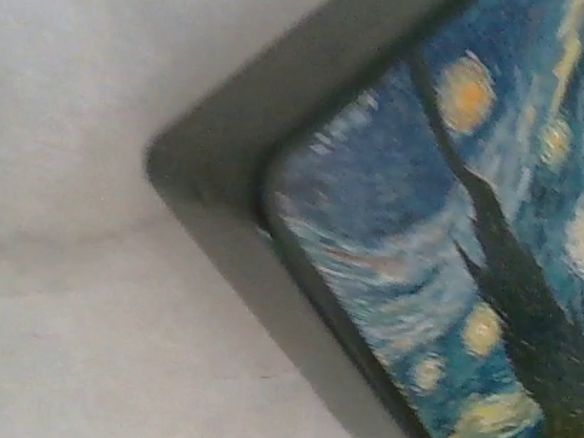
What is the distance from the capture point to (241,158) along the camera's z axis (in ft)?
0.383

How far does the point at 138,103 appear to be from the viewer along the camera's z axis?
7.01 inches

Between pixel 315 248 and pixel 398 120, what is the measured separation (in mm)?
33

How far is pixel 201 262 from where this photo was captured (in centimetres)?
19.8

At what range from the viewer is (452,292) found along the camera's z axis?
0.465ft

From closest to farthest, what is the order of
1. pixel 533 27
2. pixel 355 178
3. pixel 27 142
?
pixel 355 178
pixel 533 27
pixel 27 142

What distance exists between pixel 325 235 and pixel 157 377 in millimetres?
109

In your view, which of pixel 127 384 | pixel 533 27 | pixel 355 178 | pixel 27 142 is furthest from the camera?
pixel 127 384

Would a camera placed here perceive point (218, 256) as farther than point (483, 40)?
Yes

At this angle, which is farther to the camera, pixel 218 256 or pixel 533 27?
pixel 218 256

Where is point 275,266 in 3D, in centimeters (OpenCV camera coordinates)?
(-0.4, 1.1, 12.2)

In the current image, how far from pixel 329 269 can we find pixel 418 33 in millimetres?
55

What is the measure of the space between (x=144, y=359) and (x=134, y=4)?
116 mm

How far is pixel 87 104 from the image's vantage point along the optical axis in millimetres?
170

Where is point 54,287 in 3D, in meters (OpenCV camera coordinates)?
(-0.074, 0.022, 0.174)

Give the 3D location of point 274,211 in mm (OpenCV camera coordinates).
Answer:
(-4, -1, 111)

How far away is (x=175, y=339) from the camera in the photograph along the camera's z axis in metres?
0.198

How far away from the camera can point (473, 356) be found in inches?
5.94

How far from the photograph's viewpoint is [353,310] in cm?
12.6

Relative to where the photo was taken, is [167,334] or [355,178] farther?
[167,334]

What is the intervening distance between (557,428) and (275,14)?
0.169 metres

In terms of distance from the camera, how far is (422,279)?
0.135 metres

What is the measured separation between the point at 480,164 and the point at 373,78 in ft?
0.126
